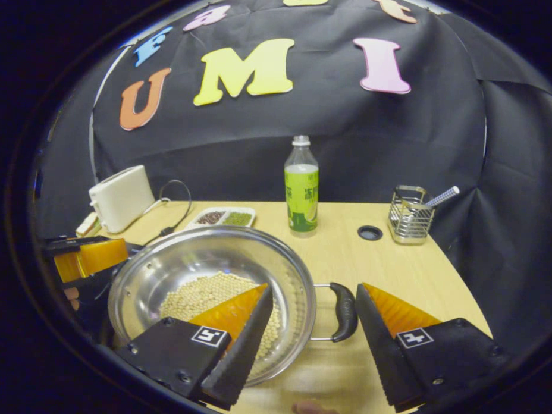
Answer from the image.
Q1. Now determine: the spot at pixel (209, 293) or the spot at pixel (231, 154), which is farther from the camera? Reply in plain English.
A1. Measured from the camera, the farther of the spot at pixel (209, 293) and the spot at pixel (231, 154) is the spot at pixel (231, 154).

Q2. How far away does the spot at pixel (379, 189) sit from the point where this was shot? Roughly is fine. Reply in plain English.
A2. The range from the camera to the spot at pixel (379, 189) is 58 centimetres.

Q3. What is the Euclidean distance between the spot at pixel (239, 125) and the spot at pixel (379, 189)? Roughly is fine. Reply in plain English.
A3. The segment joining the spot at pixel (239, 125) and the spot at pixel (379, 189) has a length of 53 centimetres.

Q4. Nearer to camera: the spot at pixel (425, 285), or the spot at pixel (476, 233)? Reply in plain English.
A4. Measured from the camera, the closer of the spot at pixel (425, 285) and the spot at pixel (476, 233) is the spot at pixel (425, 285).

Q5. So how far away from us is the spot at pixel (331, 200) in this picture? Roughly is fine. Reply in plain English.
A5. In this image, the depth of the spot at pixel (331, 200) is roughly 64 centimetres.

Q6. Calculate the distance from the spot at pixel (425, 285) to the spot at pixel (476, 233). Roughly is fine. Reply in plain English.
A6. The estimated distance from the spot at pixel (476, 233) to the spot at pixel (425, 285) is 58 centimetres.

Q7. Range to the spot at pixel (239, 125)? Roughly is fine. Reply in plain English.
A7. The camera sees the spot at pixel (239, 125) at a depth of 58 centimetres.

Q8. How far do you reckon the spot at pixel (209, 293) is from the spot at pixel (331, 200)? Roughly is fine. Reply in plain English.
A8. The distance of the spot at pixel (209, 293) from the spot at pixel (331, 200) is about 52 centimetres.

